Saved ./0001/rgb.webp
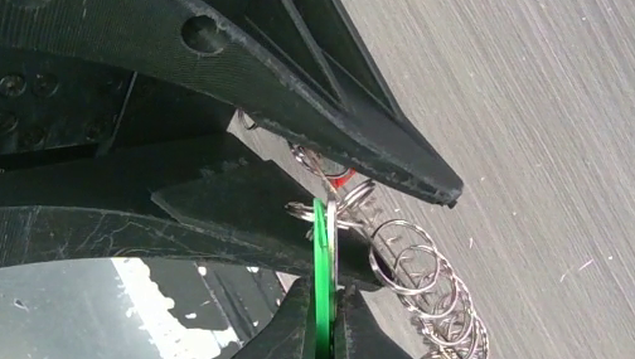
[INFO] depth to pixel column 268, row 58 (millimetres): 124
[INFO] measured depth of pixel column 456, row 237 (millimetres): 511
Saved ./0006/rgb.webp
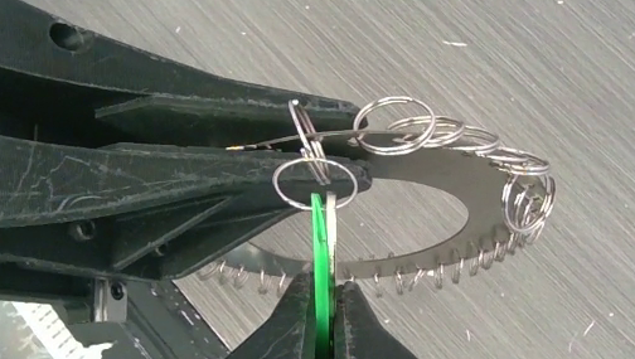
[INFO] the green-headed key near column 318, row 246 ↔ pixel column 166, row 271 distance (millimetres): 87
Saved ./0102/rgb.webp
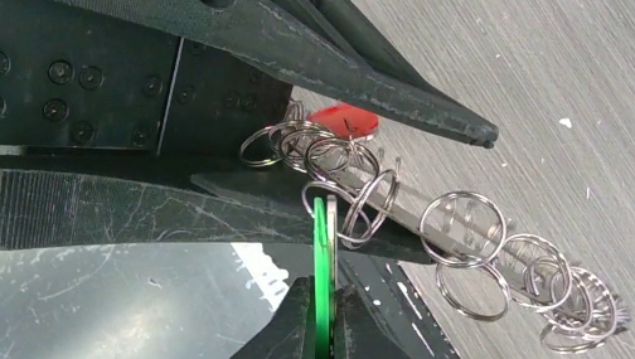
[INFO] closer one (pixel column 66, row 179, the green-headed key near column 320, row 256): green-headed key near column 320, row 256
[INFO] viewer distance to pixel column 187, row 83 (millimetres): 161
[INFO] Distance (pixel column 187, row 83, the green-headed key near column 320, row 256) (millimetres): 77
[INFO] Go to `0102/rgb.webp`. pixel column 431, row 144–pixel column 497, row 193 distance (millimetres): 74
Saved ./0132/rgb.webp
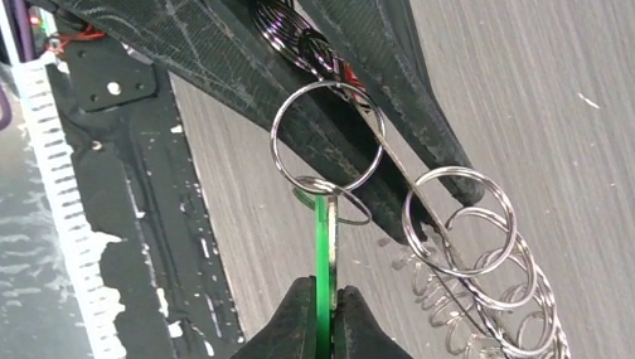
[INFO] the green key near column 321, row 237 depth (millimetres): 117
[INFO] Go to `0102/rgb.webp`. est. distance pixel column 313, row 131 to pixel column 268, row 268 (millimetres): 372
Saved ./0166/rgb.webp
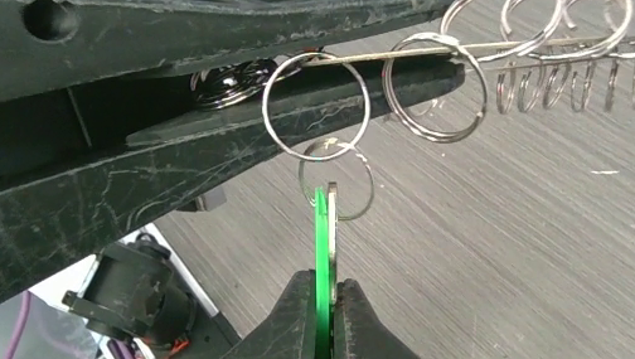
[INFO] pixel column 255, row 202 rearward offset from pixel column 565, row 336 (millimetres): 175
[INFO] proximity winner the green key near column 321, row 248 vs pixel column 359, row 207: green key near column 321, row 248
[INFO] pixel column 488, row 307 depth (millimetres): 490
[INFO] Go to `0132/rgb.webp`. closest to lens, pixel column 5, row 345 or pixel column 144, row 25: pixel column 144, row 25
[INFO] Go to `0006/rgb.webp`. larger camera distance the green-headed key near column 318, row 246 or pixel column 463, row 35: pixel column 463, row 35
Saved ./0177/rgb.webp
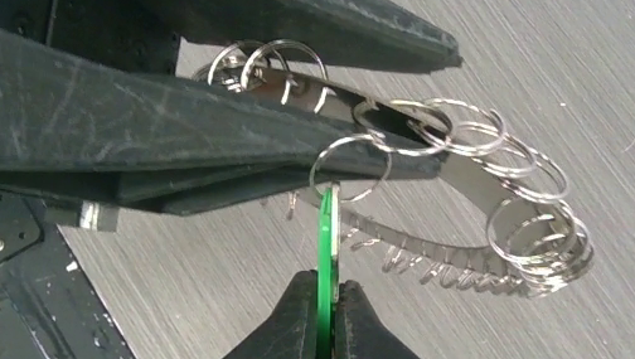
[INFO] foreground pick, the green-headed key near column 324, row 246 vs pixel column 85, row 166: pixel column 85, row 166
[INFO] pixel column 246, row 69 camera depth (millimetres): 139
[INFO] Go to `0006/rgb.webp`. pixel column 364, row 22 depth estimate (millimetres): 589
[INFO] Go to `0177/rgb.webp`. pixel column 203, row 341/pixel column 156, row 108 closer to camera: pixel column 156, row 108
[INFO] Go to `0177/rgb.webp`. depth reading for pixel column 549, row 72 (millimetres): 586
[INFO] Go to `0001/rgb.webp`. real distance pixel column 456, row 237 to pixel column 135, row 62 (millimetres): 438
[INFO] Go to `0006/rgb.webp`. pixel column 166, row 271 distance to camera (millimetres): 181
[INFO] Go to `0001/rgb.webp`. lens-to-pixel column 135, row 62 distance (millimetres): 115
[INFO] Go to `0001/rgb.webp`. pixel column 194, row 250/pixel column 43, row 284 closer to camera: pixel column 194, row 250
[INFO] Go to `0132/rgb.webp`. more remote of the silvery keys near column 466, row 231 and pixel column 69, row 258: pixel column 69, row 258
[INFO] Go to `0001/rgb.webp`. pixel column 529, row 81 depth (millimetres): 522
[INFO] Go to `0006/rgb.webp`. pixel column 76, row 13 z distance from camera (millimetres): 609
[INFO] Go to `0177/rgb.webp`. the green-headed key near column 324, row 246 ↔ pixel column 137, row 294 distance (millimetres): 408
